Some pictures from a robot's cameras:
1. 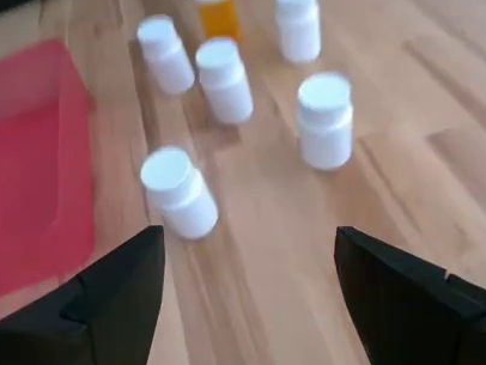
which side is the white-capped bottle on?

Left

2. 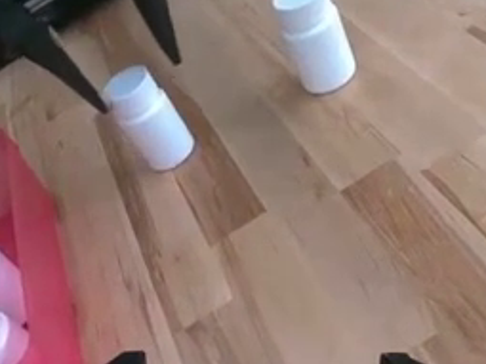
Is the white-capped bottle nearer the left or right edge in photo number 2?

Left

